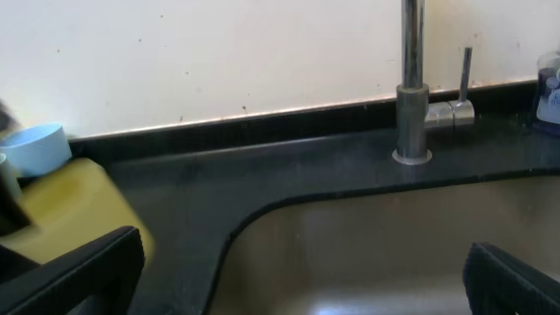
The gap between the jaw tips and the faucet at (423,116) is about 13.1 inches.
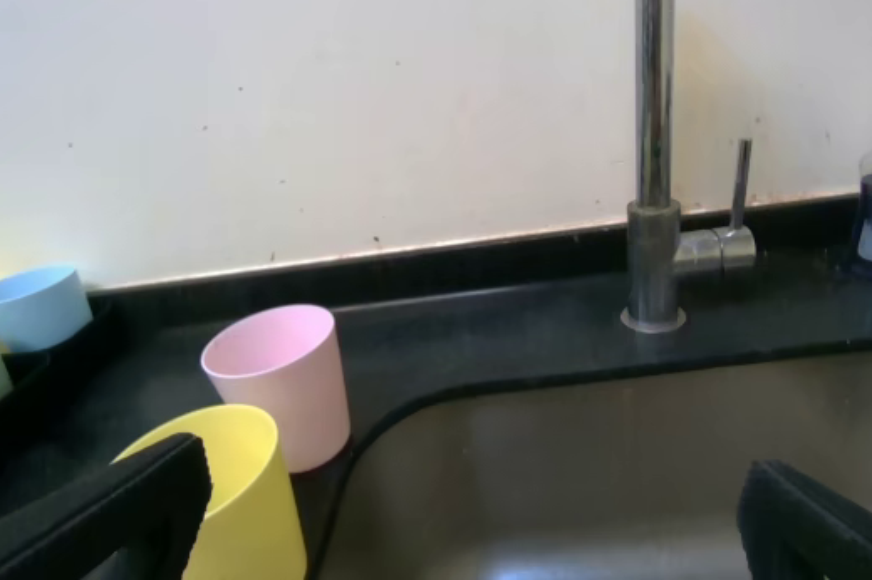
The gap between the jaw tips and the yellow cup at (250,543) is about 6.8 inches.
